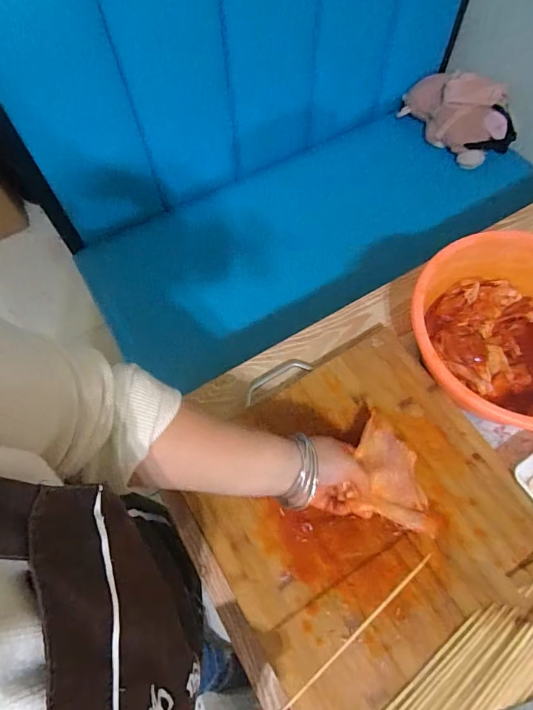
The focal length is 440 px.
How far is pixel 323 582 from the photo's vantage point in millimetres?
479

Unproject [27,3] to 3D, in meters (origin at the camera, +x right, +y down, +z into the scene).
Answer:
(-0.409, -0.601, 0.758)

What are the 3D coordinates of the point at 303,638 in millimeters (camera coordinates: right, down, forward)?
(37, 289, 452)

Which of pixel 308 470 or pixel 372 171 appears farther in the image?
pixel 372 171

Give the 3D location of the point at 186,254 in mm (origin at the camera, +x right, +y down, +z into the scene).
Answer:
(-208, -261, 1147)

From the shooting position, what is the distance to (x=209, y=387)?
61.4 cm

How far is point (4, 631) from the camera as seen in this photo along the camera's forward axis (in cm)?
16.1

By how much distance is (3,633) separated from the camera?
0.525 ft

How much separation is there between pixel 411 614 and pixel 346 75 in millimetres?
1203

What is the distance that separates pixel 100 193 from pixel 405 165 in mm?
822

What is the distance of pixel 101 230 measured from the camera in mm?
1108

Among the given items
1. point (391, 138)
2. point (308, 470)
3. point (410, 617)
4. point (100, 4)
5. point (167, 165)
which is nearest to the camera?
point (308, 470)

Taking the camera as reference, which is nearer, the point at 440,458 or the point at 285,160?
the point at 440,458

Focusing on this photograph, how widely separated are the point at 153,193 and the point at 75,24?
37.4 cm

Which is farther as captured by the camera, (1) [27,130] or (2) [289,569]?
(1) [27,130]

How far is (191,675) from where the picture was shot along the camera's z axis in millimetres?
281

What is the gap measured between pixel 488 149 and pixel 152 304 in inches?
37.11

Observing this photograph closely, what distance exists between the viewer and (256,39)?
988 mm

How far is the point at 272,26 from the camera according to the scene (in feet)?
3.20

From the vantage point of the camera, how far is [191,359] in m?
1.05

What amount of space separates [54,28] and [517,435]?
1029 mm

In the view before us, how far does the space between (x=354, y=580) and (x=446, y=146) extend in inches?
44.62

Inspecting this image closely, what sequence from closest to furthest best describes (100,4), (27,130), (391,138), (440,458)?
1. (440,458)
2. (100,4)
3. (27,130)
4. (391,138)
